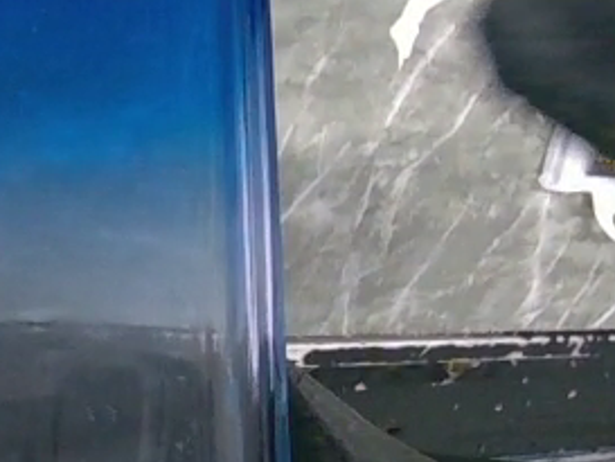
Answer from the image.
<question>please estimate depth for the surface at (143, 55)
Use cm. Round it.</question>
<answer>11 cm.</answer>
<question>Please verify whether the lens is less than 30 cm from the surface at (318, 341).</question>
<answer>No.</answer>
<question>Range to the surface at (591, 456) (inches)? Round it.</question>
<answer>19 in.</answer>
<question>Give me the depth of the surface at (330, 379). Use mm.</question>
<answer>380 mm.</answer>
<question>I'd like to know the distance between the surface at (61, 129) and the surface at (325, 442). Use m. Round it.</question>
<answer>0.05 m.</answer>
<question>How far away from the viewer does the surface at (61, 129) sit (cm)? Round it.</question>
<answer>11 cm.</answer>
